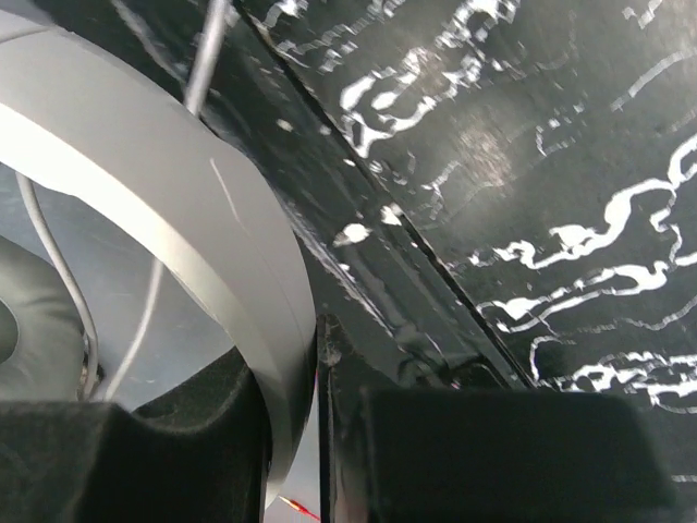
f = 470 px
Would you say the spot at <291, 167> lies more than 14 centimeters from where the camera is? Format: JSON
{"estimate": true}

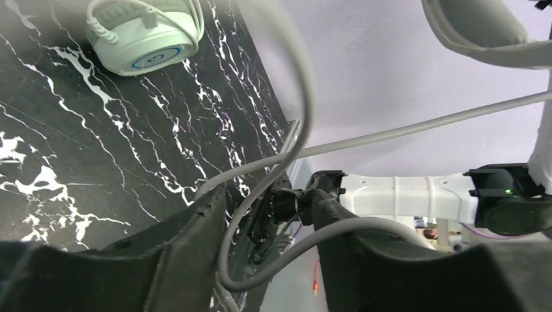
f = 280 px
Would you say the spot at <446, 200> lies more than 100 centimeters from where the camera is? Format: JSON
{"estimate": false}

